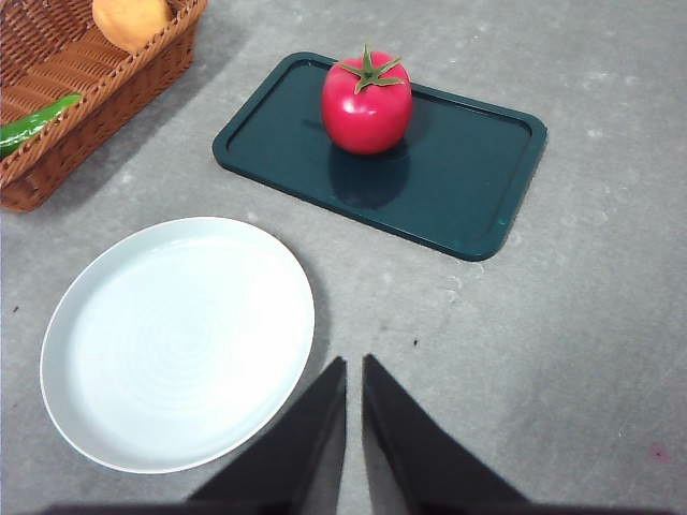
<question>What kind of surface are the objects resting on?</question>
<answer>A gray, speckled, concrete-like surface</answer>
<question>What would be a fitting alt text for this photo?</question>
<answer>A gripper reaches over a gray surface with a plate, a tray and a wicker basket.</answer>
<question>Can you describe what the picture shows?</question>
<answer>A red tomato sits on a dark tray near an empty white plate and a wicker basket holding a green pepper and an orange item, with dark gripper fingers at the bottom edge.</answer>
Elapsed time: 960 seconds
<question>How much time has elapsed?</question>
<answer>960 seconds</answer>
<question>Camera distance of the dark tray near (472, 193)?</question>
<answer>399 mm</answer>
